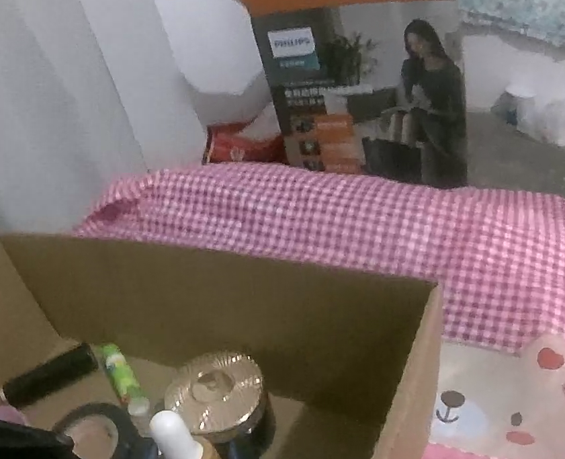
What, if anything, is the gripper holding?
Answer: The view doesn't clearly show the gripper holding anything.
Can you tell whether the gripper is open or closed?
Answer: No, it can't be told from this view.
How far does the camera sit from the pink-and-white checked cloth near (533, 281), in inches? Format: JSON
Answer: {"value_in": 12.8}
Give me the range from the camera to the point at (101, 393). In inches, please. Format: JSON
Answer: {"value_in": 12.8}
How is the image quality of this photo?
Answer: Dim, soft and grainy.
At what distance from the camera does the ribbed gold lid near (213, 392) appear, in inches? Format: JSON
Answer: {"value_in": 10.1}
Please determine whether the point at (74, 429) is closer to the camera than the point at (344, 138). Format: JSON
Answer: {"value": true}
